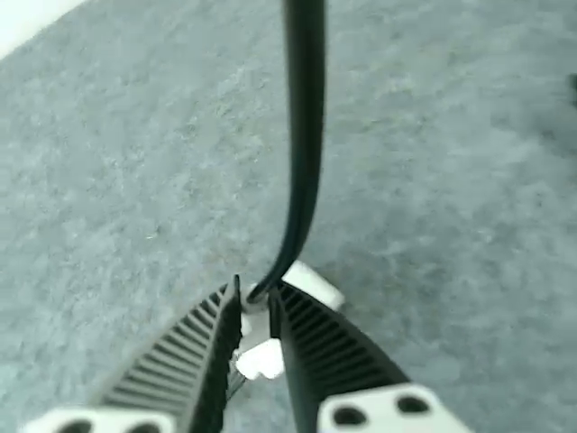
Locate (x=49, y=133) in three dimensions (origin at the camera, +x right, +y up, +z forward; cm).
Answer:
(-14.9, 5.3, 25.6)

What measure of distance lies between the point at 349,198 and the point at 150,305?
0.381 ft

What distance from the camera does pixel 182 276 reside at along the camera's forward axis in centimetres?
21.2

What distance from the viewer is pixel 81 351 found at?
0.704 ft

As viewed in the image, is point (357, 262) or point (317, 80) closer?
point (317, 80)

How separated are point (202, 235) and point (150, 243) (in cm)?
3.0

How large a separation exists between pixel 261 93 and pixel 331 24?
55mm

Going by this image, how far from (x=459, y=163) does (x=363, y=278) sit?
2.79 inches

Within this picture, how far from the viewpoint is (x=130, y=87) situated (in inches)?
9.88

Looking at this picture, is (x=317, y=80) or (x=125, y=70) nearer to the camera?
(x=317, y=80)

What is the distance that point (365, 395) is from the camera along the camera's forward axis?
2.94 inches

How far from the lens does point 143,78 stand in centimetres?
25.0

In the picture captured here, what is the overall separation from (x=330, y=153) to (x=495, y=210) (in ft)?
0.268

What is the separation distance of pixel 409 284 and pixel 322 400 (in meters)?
0.116

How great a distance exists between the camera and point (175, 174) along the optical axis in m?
0.228

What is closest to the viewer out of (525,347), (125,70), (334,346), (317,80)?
(317,80)

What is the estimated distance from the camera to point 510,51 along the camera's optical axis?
202 millimetres

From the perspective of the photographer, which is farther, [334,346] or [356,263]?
[356,263]

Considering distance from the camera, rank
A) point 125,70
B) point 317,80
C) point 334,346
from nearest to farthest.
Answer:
1. point 317,80
2. point 334,346
3. point 125,70

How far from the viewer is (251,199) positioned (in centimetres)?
21.4

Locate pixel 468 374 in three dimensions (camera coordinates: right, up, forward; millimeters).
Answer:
(76, -65, 171)

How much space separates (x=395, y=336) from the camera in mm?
180

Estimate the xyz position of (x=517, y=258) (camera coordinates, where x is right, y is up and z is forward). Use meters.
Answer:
(0.101, -0.018, 0.178)
